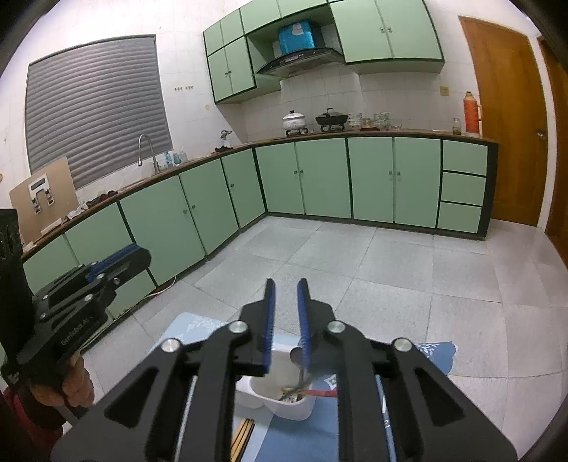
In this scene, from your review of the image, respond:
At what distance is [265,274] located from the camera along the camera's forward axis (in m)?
1.435

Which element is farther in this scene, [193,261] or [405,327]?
[193,261]

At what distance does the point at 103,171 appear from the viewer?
4.225 ft

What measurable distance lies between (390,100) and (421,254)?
1.384 metres

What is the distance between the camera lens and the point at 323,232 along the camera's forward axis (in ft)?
5.915

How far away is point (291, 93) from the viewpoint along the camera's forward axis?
2.040m

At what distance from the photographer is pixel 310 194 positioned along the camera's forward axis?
1940 mm

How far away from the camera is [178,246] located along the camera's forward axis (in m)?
1.473

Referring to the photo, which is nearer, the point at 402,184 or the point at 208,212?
the point at 402,184

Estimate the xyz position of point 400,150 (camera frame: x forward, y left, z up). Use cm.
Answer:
(131.4, -81.9, 58.4)

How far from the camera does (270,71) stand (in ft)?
5.375

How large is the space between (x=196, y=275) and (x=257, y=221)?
914 millimetres

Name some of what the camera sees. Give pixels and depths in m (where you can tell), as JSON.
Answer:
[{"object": "mat", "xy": [294, 437]}, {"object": "holder", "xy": [277, 397]}, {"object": "spoon", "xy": [296, 355], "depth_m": 0.227}]

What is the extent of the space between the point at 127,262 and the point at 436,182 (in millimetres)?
1694

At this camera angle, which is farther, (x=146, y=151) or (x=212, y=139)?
(x=212, y=139)

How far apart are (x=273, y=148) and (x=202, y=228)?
0.961 meters

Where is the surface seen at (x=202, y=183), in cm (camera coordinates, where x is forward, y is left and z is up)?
(158.0, 64.2, 38.2)

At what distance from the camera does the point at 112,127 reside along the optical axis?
4.143 ft
